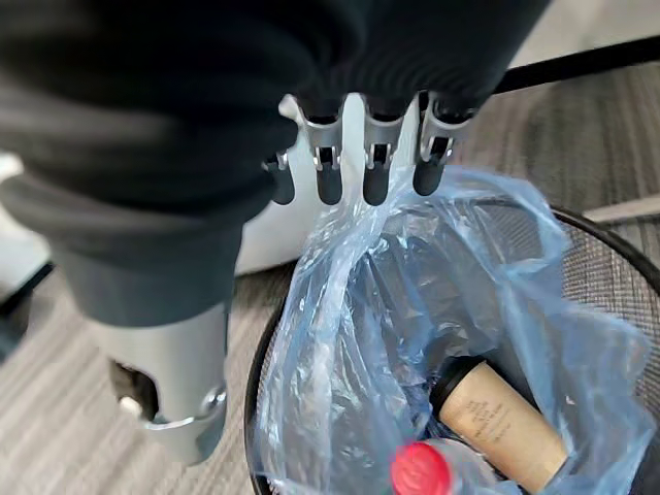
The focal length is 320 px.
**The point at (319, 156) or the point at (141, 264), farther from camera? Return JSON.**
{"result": "point at (319, 156)"}

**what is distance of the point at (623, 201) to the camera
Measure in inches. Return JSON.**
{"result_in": 17.8}

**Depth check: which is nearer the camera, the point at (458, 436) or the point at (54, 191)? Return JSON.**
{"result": "point at (54, 191)"}

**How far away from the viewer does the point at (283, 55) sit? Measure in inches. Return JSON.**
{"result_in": 2.3}

